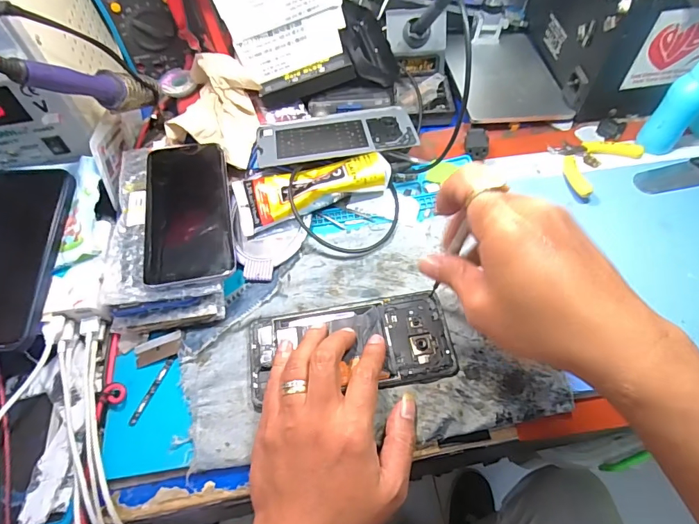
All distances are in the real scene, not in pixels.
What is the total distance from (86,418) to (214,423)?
0.313 ft

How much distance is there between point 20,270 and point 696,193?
1.982 feet

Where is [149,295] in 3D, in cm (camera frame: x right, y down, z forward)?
(-16.0, 2.7, 34.4)

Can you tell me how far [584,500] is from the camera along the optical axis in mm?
519

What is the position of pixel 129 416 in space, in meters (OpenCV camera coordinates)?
(-0.172, 0.121, 0.334)

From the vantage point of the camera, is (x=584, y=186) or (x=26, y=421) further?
(x=584, y=186)

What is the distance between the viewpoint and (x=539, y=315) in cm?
22.4

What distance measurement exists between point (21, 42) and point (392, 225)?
32.0 cm

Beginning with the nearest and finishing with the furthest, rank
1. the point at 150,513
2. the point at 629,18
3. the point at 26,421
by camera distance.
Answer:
the point at 150,513
the point at 26,421
the point at 629,18

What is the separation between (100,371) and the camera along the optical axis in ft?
1.148

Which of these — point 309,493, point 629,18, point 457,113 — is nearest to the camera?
point 309,493

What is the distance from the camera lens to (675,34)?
0.389 metres

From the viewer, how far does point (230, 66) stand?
1.442 feet

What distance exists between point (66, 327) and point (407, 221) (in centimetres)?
30.8

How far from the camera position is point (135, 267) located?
354 mm

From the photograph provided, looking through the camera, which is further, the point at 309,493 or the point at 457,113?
the point at 457,113

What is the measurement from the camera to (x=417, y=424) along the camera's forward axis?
31.8cm

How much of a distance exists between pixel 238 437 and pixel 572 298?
24.9cm

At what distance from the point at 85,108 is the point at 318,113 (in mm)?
219

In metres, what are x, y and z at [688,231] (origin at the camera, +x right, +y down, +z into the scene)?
(0.314, -0.028, 0.391)

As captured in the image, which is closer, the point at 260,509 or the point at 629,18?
the point at 260,509

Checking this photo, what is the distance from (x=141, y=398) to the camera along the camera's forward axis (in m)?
0.340

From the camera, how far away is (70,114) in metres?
0.375
